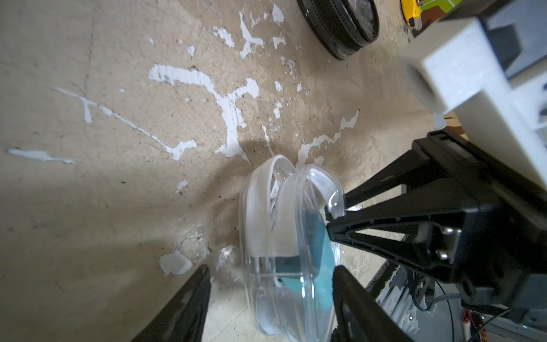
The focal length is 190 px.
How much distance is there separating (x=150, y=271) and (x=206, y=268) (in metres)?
0.032

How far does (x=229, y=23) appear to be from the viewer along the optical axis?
135 millimetres

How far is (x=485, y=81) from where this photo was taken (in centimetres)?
7.4

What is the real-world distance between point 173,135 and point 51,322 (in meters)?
0.087

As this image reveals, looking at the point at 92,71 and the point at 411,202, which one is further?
the point at 411,202

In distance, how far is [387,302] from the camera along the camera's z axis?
0.867 ft

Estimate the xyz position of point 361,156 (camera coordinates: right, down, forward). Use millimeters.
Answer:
(115, -15, 245)

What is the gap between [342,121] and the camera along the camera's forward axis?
0.727 ft

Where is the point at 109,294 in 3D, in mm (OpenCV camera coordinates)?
(-74, 54, 87)

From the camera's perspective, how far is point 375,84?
286 mm

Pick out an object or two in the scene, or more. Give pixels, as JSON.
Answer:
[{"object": "teal plug block", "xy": [314, 245]}]

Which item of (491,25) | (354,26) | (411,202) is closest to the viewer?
(491,25)

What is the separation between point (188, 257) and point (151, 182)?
0.045 m

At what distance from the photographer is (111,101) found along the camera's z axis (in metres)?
0.091

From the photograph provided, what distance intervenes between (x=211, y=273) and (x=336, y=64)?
22.9 centimetres

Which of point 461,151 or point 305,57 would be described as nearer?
point 461,151

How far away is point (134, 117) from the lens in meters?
0.097

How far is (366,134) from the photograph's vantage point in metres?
0.258
